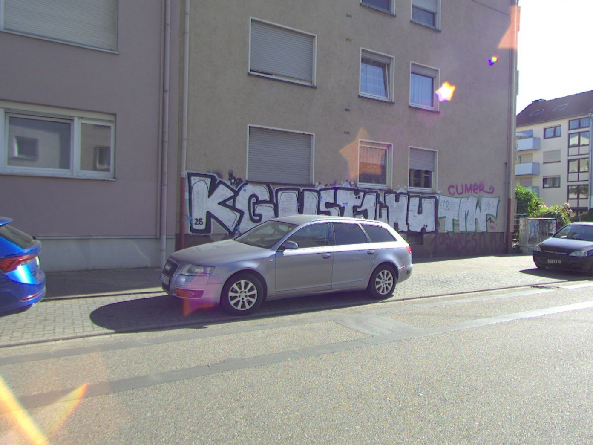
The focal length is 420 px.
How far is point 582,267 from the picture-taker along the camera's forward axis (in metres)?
11.6

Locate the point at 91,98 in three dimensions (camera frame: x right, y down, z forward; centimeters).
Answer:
(-451, -263, 926)

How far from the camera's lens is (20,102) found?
876 cm

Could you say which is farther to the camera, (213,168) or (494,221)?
(494,221)

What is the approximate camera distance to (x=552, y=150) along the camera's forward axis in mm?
47188

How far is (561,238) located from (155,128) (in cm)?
1149

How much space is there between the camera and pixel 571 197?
149 ft

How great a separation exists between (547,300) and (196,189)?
794cm

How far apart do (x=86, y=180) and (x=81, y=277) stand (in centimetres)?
216

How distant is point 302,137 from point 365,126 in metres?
2.29

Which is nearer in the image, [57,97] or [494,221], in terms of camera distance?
[57,97]

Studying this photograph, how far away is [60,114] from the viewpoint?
9.17 m

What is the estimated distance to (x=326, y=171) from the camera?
12.4 meters

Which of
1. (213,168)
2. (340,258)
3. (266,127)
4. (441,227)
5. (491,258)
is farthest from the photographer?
(441,227)

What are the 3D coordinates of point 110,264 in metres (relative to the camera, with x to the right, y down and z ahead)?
(-4.22, 0.90, 9.57)

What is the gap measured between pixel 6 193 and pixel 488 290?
1002 centimetres

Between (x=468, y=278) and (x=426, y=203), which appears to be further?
(x=426, y=203)

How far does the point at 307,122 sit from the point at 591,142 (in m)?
44.2

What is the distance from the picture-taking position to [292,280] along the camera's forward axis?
22.5 feet

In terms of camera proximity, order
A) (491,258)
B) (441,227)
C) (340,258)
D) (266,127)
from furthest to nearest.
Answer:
(441,227), (491,258), (266,127), (340,258)

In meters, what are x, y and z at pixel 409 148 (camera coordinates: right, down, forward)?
(3.85, -2.44, 14.14)

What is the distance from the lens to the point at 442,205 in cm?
1495

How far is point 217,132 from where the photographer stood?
422 inches
